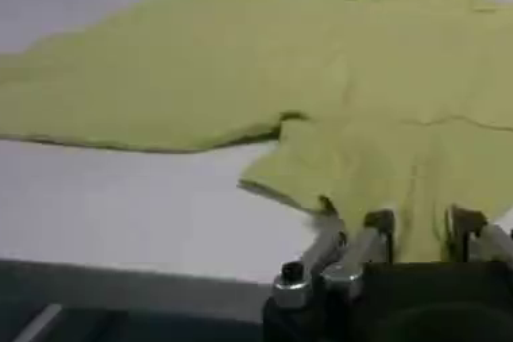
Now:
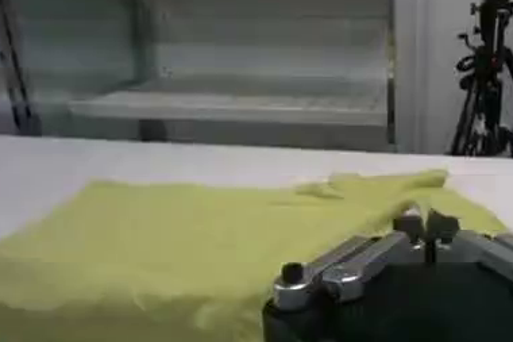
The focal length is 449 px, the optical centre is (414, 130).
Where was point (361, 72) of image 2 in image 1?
out of view
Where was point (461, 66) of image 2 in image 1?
out of view
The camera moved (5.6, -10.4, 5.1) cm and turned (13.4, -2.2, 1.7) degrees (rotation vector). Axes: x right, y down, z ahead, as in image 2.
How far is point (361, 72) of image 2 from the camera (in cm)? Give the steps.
Match in image 1: out of view, so can't triangulate
Depth ≈ 150.5 cm
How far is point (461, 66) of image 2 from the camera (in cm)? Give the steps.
Match in image 1: out of view, so can't triangulate
Depth ≈ 138.7 cm
